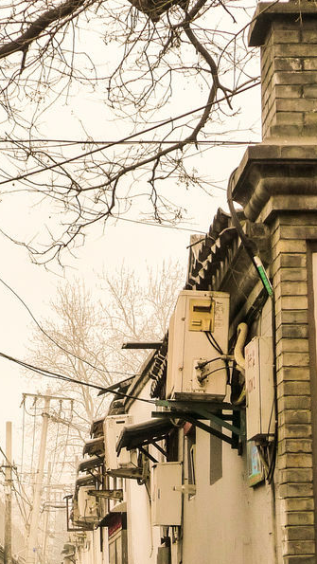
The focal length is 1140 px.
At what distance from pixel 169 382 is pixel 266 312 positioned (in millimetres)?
1270

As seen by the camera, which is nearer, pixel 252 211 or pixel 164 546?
pixel 252 211

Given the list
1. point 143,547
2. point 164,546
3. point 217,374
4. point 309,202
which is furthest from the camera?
point 143,547

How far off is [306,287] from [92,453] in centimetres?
1885

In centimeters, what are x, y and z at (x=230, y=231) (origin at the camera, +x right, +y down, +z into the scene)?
(45, -31, 722)

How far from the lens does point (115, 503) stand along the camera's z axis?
22420 millimetres

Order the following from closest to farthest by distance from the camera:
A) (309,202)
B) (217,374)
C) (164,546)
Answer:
(309,202), (217,374), (164,546)

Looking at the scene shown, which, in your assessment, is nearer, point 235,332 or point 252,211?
point 252,211

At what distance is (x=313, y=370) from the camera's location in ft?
20.6

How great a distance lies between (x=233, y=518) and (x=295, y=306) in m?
2.30

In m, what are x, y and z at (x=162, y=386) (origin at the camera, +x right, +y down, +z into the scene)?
(0.04, 1.04, 11.45)

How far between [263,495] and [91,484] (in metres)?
22.4

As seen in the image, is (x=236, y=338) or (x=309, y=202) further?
(x=236, y=338)

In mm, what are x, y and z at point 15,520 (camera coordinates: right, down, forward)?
(-9731, 16262, 76733)

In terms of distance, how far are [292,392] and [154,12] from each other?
2814mm

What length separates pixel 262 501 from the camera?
6.82 m

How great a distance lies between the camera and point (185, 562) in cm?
1103

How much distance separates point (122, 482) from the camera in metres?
20.9

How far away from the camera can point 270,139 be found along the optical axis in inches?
258

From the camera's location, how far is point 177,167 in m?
9.21

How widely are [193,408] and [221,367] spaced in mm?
339

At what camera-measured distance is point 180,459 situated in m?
11.9

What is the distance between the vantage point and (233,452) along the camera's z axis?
8.01 metres
